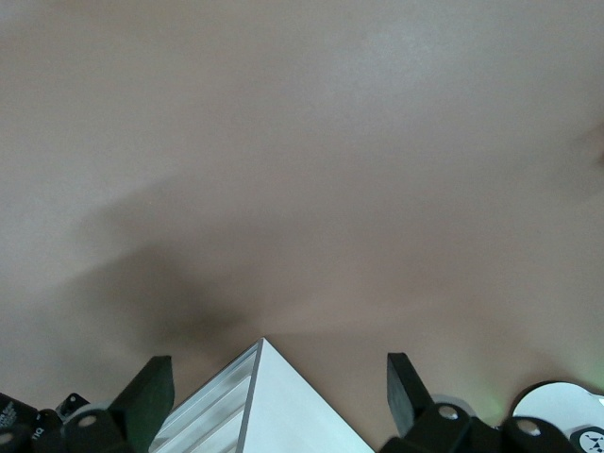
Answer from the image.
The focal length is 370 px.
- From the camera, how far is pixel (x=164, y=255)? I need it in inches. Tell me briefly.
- Looks like 21.9 inches.
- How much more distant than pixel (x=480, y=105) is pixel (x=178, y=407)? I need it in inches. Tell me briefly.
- 3.6 inches behind.
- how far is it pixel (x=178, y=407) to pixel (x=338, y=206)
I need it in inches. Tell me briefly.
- 16.7 inches
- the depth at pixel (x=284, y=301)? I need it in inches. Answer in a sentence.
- It's about 22.6 inches away.
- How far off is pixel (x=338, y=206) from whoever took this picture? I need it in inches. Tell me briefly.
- 21.3 inches.
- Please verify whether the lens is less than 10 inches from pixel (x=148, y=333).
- Nope.
